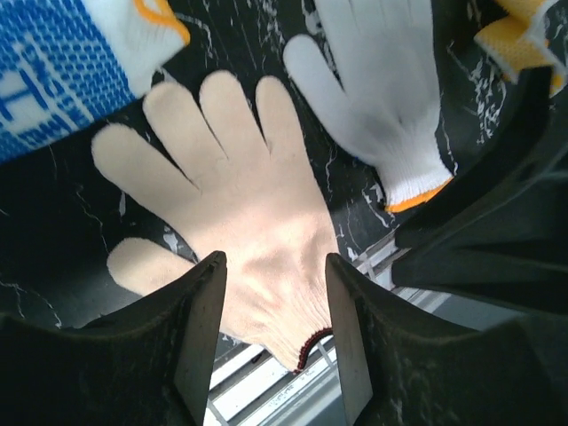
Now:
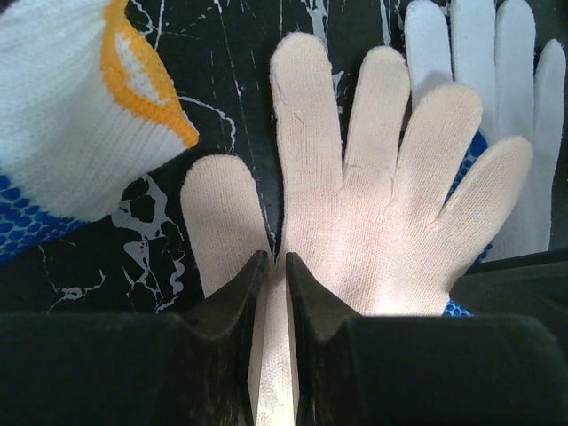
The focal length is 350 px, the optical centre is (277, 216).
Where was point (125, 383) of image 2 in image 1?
on the gripper
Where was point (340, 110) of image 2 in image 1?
[275, 11]
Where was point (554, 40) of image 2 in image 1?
out of view
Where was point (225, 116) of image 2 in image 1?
[202, 24]
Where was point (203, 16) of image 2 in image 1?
out of view
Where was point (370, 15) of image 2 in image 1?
out of view
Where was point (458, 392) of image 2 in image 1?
on the gripper
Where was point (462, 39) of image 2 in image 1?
out of view
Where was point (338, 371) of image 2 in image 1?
on the gripper
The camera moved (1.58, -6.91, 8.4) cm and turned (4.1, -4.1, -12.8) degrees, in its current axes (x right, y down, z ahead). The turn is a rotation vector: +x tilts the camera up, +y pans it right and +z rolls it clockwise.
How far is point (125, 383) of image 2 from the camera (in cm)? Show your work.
Same point in image 1: it moves with the camera, so can't triangulate
Depth ≈ 3.0 cm
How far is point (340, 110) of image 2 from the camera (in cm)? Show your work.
Same point in image 1: (275, 11)
Lens distortion: small
Corrected for the turn = (275, 11) rotated by (-4.1, 4.1, 12.8) degrees = (341, 49)
Parallax in y = 49 − 110 = -61 px
Pixels from centre = 49 − 216 = -167 px
Depth = (focal length × move down − pixels from centre × move ahead) / parallax = (350 × (-6.91) − (-167) × 8.4) / (-61) = (-2418.5 − (-1402.8)) / (-61) = -1015.7 / (-61) = 16.7 cm
